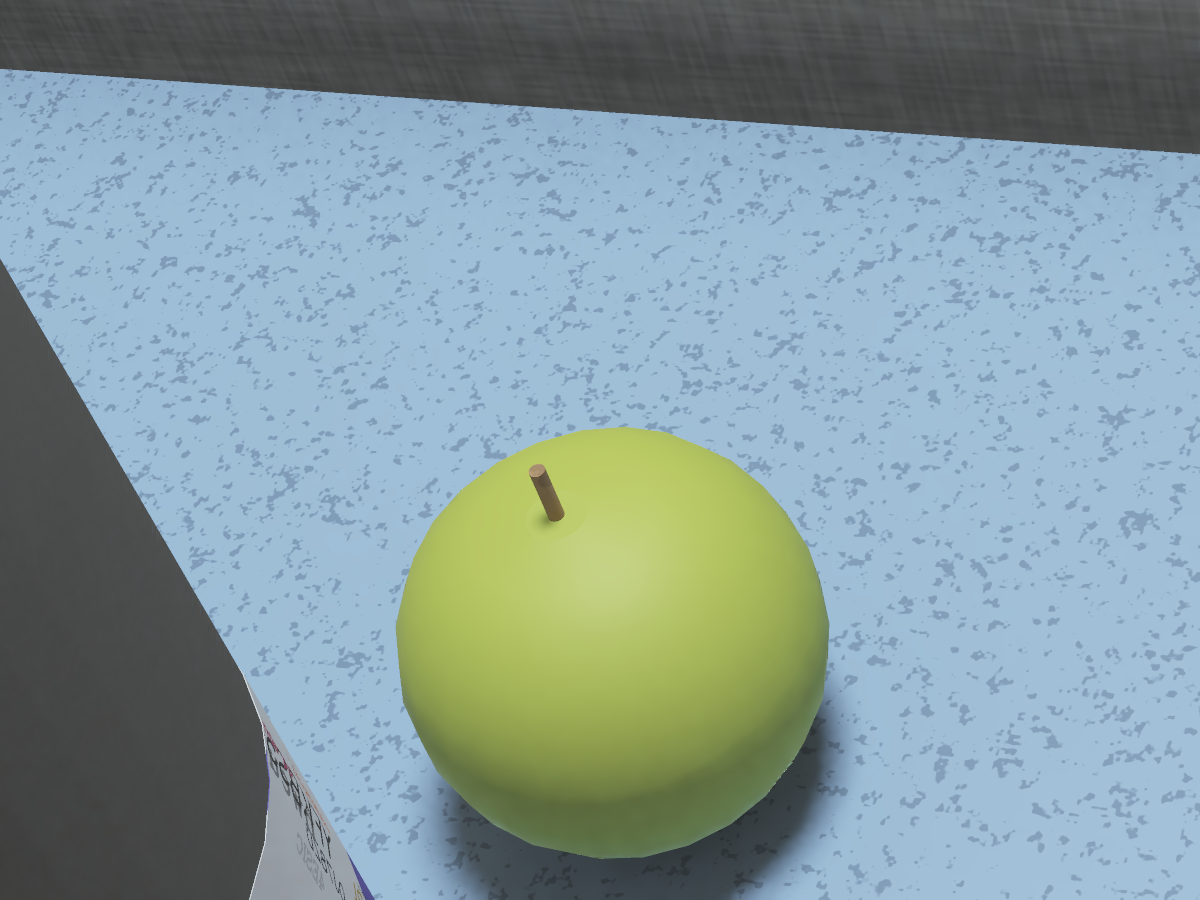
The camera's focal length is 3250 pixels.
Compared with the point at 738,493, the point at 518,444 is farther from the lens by 91 millimeters.
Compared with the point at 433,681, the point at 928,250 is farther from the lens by 99 millimeters.
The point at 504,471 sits 489 millimeters from the camera.
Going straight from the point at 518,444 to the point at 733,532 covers 105 millimeters.
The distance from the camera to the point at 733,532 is 476 millimeters.
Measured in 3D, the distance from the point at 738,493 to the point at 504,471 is 36 millimeters.
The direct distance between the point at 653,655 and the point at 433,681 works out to 35 millimeters.
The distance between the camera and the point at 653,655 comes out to 465 millimeters.
